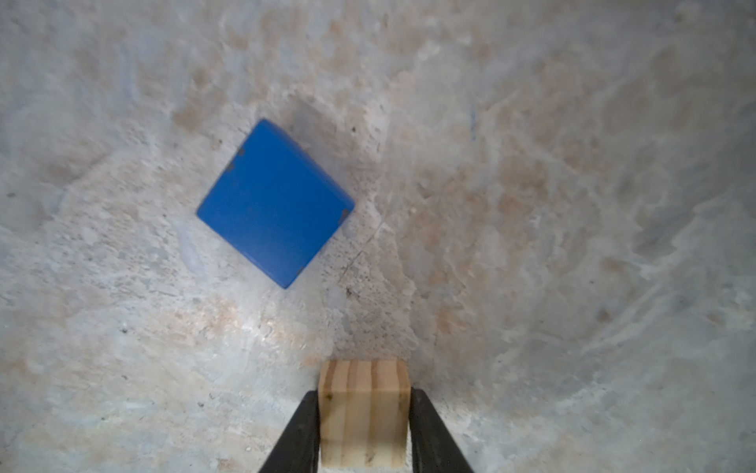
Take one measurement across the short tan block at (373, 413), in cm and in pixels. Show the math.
Actual span ≈ 2.9 cm
Opposite edges: (319, 413), (408, 413)
Span in the image = 408 - 319 = 89 px
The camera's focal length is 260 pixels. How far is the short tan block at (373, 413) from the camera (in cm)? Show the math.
Distance = focal length * actual span / span in the image = 260 * 2.9 / 89 = 8.5 cm
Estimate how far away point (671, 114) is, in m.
0.077
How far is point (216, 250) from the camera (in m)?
0.086
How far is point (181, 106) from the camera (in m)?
0.075
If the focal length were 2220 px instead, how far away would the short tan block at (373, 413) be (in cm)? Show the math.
Distance = focal length * actual span / span in the image = 2220 * 2.9 / 89 = 72.3 cm
